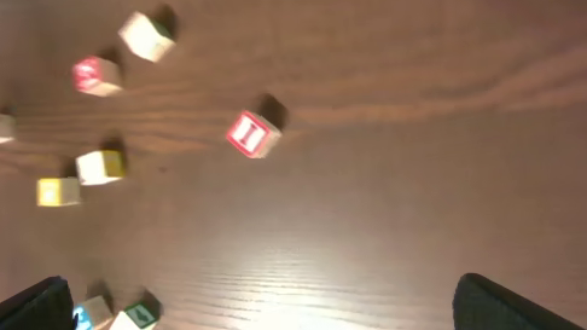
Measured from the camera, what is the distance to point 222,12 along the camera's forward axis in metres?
0.37

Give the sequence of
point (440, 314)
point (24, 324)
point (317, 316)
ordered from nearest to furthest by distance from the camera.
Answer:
1. point (24, 324)
2. point (440, 314)
3. point (317, 316)

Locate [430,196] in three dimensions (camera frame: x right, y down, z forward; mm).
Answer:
(107, 25, 322)

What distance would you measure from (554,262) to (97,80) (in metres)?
0.42

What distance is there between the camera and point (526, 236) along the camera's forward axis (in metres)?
0.30

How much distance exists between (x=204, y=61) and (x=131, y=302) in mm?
268

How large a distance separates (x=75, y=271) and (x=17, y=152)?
0.551 feet

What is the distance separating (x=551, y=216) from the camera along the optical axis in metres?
0.30

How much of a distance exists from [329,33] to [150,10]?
19.4 centimetres

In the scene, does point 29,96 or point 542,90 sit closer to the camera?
point 542,90

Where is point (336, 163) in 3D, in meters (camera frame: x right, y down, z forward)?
(0.036, -0.001, 0.343)

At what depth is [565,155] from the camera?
29.5 cm

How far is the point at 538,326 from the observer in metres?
0.07

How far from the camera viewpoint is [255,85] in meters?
0.36

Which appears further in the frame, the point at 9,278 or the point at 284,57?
the point at 9,278

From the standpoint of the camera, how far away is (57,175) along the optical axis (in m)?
0.44

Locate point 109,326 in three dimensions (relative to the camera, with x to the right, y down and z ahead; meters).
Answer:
(-0.205, 0.181, 0.419)

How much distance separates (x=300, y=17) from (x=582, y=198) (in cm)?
25.7

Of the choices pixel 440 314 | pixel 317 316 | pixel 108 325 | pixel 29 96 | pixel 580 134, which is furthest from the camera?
pixel 29 96

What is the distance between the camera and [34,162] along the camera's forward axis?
44.9 centimetres

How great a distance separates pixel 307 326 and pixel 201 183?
0.17 meters

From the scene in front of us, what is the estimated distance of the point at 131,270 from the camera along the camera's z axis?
1.340 ft

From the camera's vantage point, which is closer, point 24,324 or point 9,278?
point 24,324
